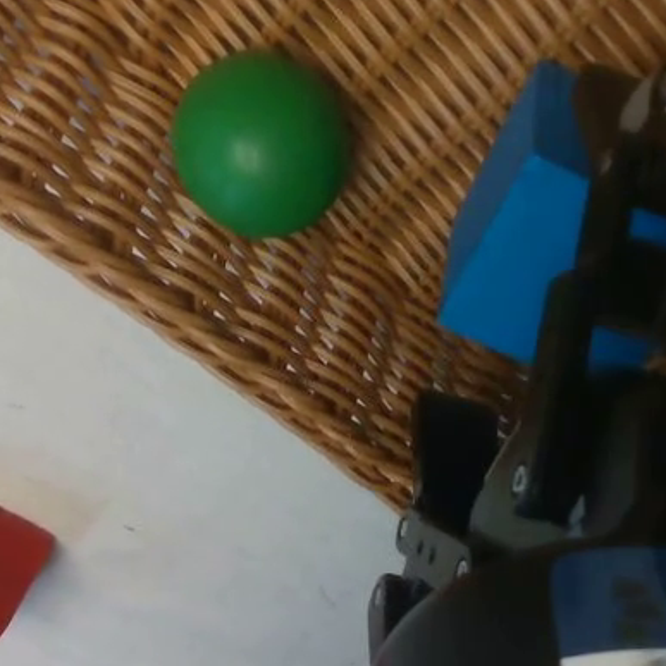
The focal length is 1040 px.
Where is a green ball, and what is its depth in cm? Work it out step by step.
Position in the image: (259, 138)
Edges: (178, 104), (342, 185)
Size in the image = √((342 - 178)² + (185 - 104)²) = 183 px
Real size ≈ 4.3 cm
Depth = focal length × real size / size in the image = 1040 × 4.3 / 183 = 24.4 cm
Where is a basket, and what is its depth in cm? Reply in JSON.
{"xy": [30, 83], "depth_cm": 25.6}
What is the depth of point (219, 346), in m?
0.268
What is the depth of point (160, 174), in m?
0.271
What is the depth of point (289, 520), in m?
0.409
